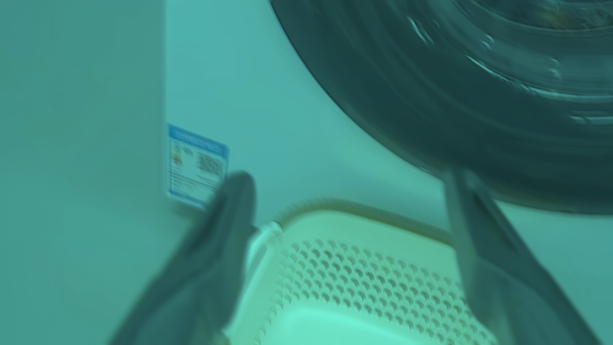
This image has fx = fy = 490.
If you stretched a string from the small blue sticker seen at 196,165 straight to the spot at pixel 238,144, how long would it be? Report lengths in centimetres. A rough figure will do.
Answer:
Approximately 6 centimeters.
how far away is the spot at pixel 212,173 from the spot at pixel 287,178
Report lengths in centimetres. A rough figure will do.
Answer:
Roughly 7 centimeters.
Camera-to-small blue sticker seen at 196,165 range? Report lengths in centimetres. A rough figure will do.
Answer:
Roughly 48 centimeters.
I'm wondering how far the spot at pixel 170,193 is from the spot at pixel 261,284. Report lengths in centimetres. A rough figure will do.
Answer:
~17 centimeters
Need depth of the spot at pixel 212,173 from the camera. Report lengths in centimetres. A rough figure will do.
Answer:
47 centimeters or so.
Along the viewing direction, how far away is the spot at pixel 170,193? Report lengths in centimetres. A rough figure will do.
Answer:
Depth: 52 centimeters.
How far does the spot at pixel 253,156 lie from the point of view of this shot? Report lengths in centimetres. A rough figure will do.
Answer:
The spot at pixel 253,156 sits about 45 centimeters away.
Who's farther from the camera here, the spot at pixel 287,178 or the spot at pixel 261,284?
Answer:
I'd go with the spot at pixel 287,178.
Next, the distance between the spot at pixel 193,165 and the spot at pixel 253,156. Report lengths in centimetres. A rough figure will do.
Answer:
About 7 centimeters apart.
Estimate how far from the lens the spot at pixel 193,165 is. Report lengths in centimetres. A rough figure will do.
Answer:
Looks like 48 centimeters.
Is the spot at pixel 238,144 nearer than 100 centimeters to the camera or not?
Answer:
Yes.
